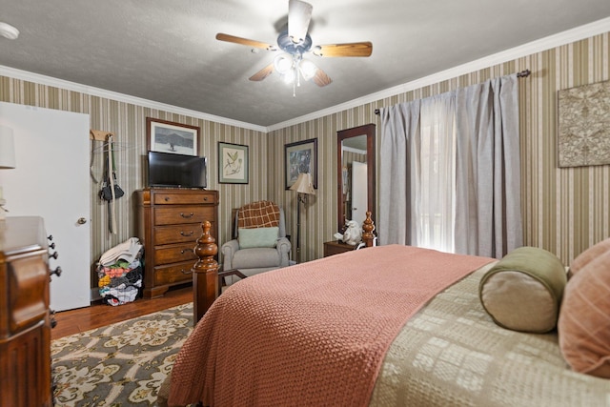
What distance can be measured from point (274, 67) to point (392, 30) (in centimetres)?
95

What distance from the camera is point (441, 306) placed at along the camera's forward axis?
1000mm

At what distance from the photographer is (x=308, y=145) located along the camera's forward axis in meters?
4.27

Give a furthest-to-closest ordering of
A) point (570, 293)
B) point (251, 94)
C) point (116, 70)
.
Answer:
point (251, 94), point (116, 70), point (570, 293)

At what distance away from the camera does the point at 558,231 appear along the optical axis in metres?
2.26

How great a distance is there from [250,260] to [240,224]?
29.4 inches

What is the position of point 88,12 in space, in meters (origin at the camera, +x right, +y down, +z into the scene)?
(-1.49, -1.31, 1.90)

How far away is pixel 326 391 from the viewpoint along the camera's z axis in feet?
2.53

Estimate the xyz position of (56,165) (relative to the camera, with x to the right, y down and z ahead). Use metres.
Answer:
(-2.49, -0.38, 2.78)

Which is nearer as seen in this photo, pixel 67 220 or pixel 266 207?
pixel 67 220

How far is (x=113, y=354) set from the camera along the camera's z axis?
205cm

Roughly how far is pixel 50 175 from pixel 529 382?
148 inches

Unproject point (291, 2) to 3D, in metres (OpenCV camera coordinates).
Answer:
(-0.08, -1.18, 1.62)

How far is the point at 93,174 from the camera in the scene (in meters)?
3.29

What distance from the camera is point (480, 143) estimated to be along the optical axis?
2.52 m

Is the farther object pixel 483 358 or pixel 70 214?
pixel 70 214

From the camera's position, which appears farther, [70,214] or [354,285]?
[70,214]

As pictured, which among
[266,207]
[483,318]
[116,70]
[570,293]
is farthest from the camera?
[266,207]

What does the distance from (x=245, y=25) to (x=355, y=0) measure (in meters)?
0.81

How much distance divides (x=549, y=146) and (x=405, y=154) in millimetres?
1193

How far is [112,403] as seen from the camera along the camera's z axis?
5.11 ft

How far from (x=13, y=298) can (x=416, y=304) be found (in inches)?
46.2

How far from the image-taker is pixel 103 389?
5.48 feet
